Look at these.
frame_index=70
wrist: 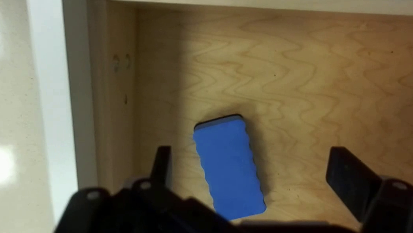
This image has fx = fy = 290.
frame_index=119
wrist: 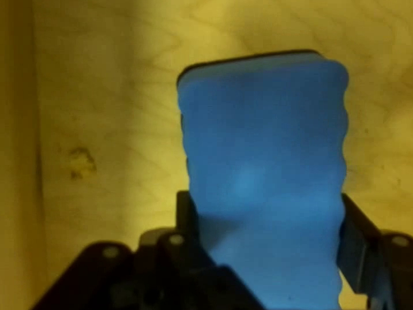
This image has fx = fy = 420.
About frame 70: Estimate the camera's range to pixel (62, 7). Roughly 13.5 centimetres.
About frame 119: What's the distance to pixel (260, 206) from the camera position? Roughly 15.0 centimetres.
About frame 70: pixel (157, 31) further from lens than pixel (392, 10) Yes.
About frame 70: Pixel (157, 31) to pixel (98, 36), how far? Roughly 12.3 centimetres.
